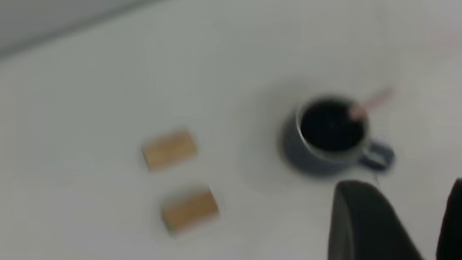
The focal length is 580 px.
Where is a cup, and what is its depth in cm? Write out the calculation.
Location: (324, 144)
Opposite edges: (335, 96), (340, 171)
Apparent span = √((340 - 335)² + (171 - 96)²) = 75 px
Real span ≈ 8.6 cm
Depth = focal length · real span / apparent span = 580 · 8.6 / 75 = 66.5 cm
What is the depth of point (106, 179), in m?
0.70
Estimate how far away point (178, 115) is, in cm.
72.6
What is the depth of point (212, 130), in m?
0.72
